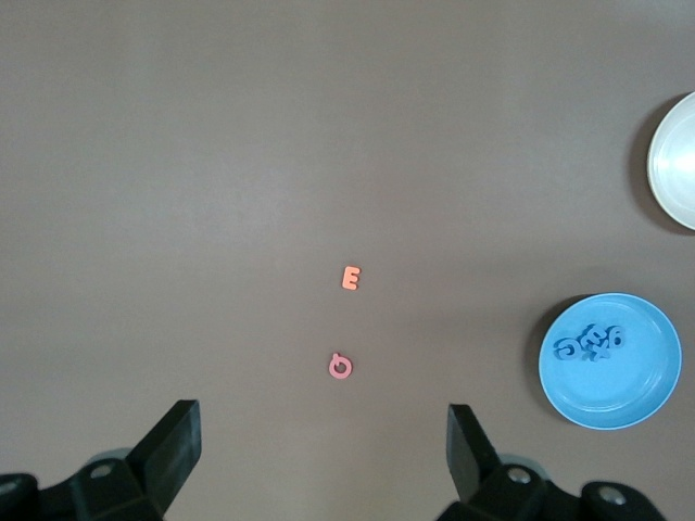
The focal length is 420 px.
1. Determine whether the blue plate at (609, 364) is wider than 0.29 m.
No.
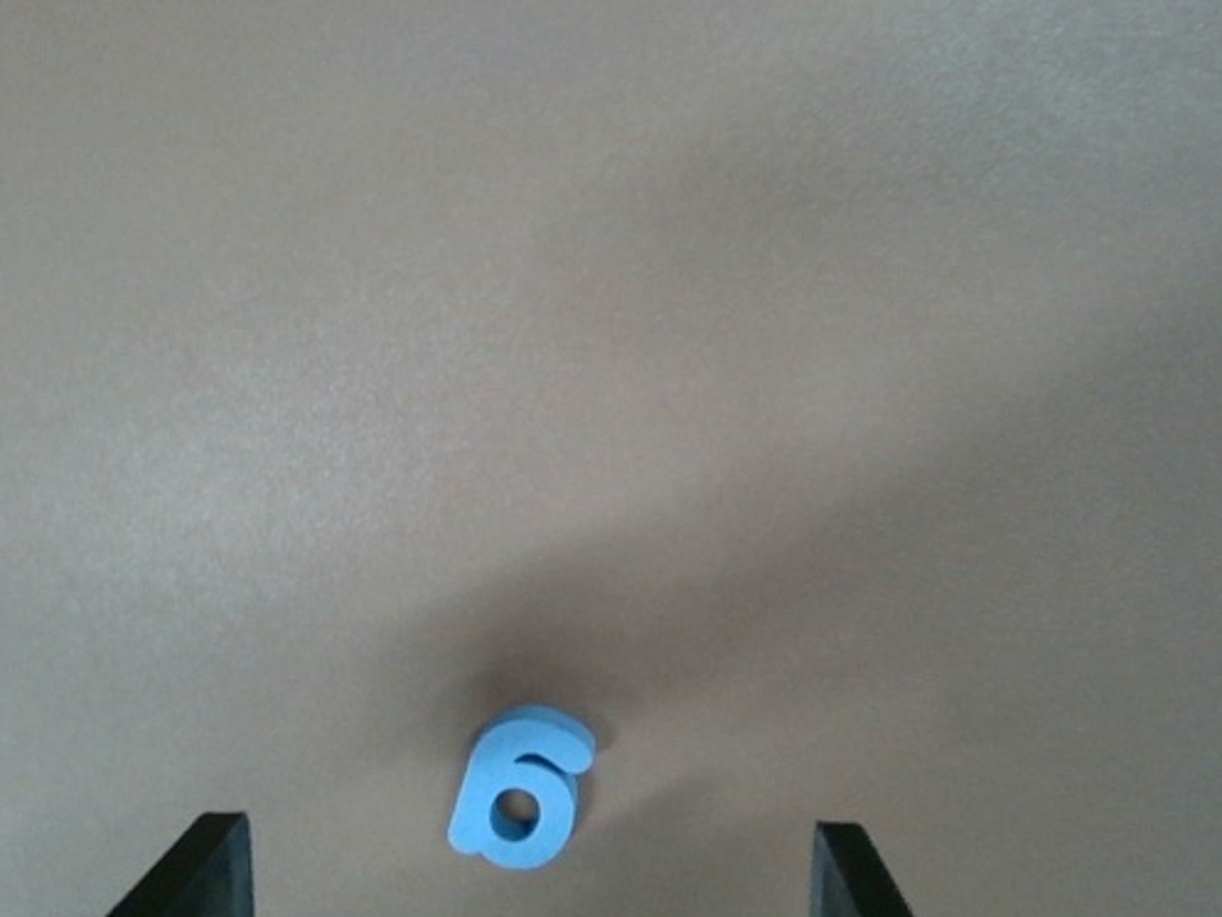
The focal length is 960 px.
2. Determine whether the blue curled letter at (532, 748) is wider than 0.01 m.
Yes.
